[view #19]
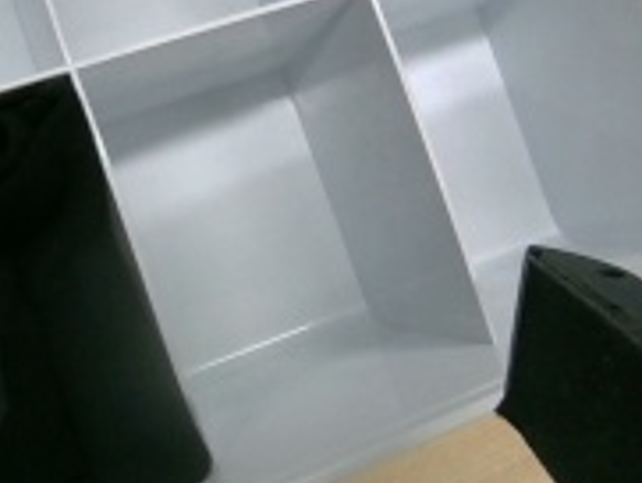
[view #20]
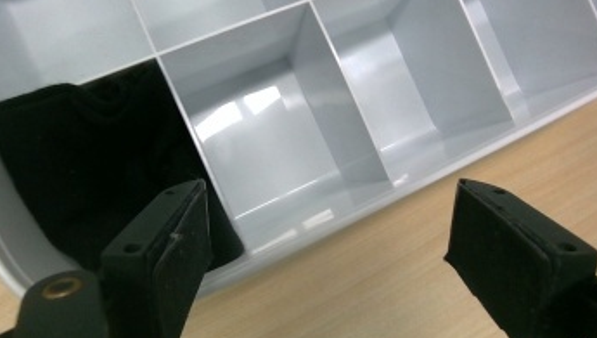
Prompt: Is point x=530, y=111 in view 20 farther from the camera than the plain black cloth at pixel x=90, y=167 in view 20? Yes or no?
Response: yes

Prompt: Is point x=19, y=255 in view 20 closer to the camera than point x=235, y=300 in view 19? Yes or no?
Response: yes

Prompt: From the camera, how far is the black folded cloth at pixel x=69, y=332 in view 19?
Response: 132 mm

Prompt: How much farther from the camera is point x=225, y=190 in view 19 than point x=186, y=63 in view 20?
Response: 50 mm

